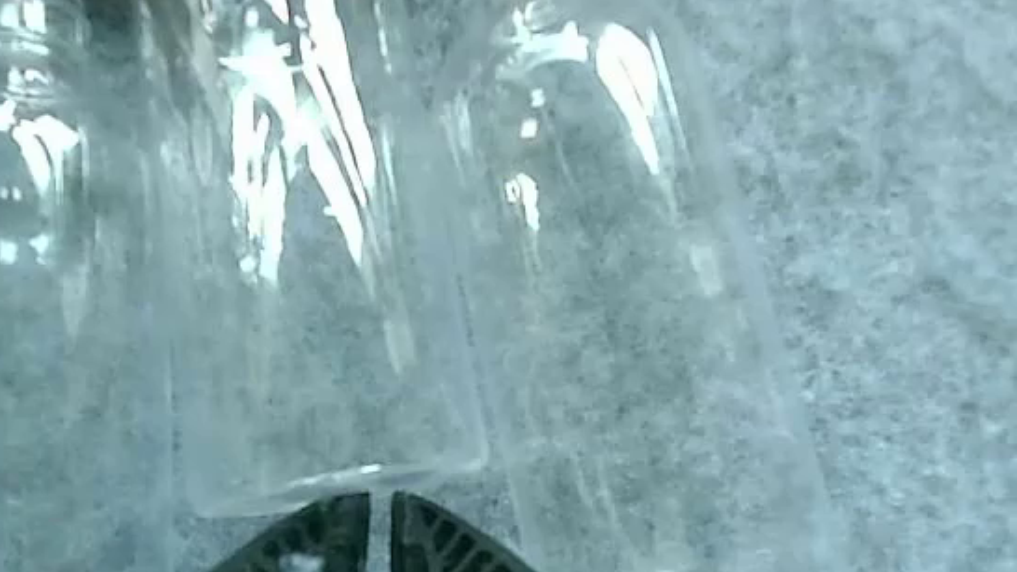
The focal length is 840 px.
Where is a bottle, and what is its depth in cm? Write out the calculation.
Position in the image: (323, 377)
Endpoints: (162, 216), (449, 182)
Size in the image = √((449 − 162)² + (216 − 182)²) = 289 px
Actual size ≈ 5.1 cm
Depth = focal length × actual size ÷ size in the image = 840 × 5.1 ÷ 289 = 14.8 cm
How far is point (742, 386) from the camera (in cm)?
14.3
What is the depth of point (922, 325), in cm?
14.5
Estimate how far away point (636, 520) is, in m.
0.14
